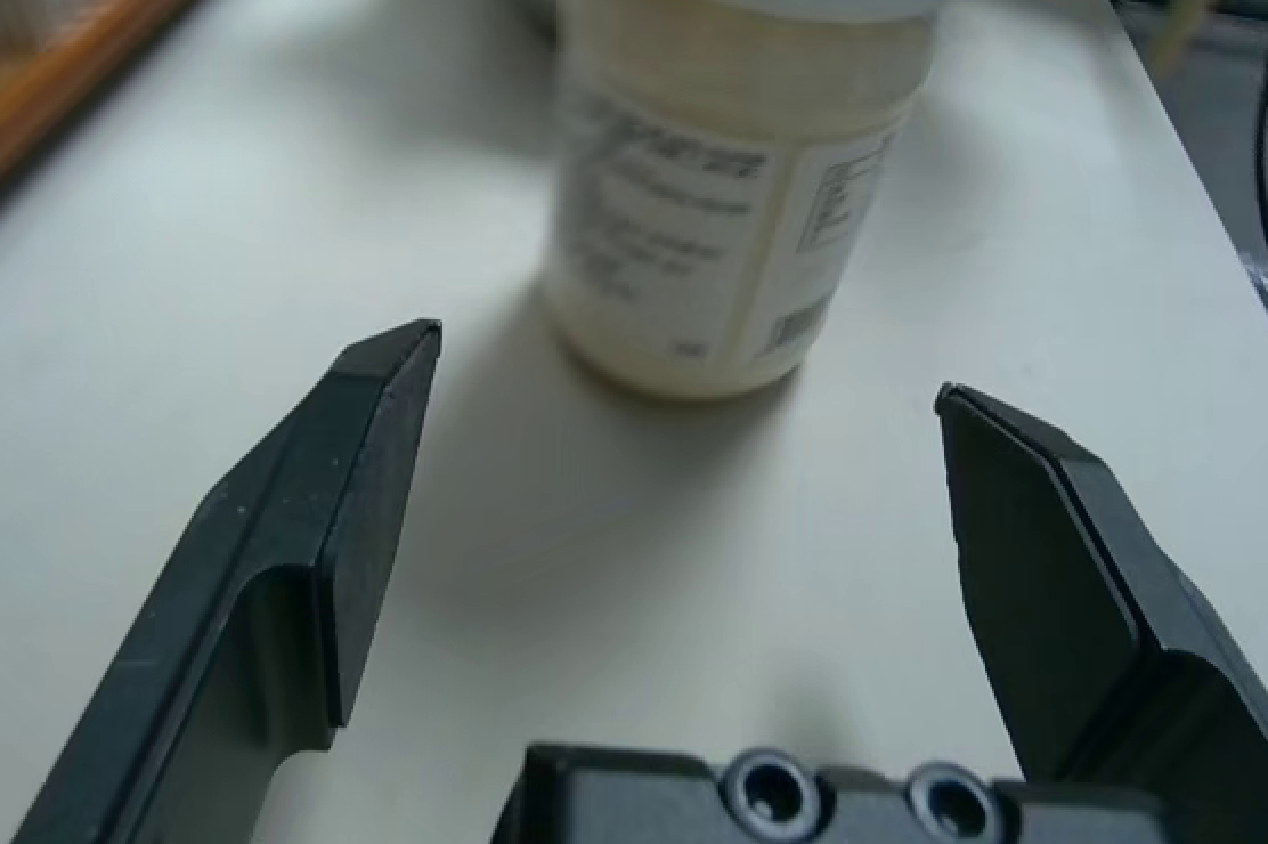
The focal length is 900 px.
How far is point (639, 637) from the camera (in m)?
0.142
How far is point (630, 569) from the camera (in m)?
0.150
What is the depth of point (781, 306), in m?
0.154
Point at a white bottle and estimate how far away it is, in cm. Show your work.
Pixel: (753, 101)
Endpoints: (562, 58), (916, 98)
Size in the image = √((916 − 562)² + (98 − 58)²) = 356 px
True size ≈ 5.4 cm
Distance from the camera = focal length × true size / size in the image = 900 × 5.4 / 356 = 13.7 cm
